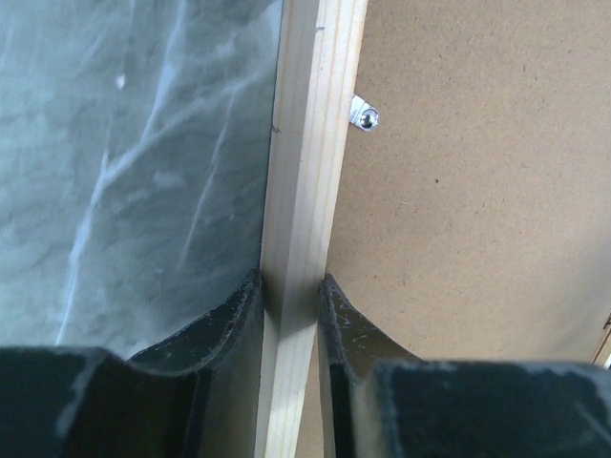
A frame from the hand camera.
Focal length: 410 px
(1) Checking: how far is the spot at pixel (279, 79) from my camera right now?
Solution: 0.121 metres
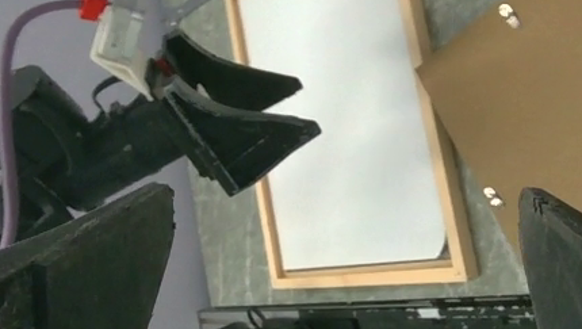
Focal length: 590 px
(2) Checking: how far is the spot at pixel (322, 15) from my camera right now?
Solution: 0.728 metres
